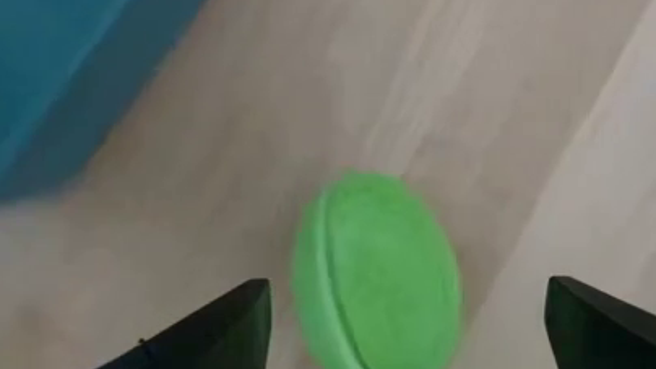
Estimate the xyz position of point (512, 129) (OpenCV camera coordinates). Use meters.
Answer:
(0.064, -0.019, 0.180)

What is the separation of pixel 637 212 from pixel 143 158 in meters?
0.172

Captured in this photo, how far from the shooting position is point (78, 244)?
0.583 ft

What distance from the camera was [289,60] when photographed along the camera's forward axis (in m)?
0.181

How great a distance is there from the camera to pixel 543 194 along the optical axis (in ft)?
0.588

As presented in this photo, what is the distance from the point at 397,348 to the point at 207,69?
0.110 metres

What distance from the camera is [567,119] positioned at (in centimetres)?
18.1

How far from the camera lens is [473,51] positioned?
18.1cm

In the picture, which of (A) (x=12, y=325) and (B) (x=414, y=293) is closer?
(B) (x=414, y=293)

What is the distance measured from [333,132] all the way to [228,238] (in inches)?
1.99

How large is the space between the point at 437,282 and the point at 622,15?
0.395 ft

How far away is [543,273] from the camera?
0.178 meters

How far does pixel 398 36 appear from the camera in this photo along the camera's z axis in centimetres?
18.1

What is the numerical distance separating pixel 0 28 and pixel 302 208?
0.374ft

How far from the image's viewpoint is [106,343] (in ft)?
0.579

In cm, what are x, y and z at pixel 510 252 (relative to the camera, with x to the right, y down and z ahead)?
(6.4, 2.4, 17.8)

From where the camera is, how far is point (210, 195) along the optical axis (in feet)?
0.586

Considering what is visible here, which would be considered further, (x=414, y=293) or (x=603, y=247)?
(x=603, y=247)

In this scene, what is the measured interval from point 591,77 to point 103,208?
174 millimetres

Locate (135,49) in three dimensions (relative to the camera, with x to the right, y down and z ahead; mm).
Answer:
(-55, -38, 154)
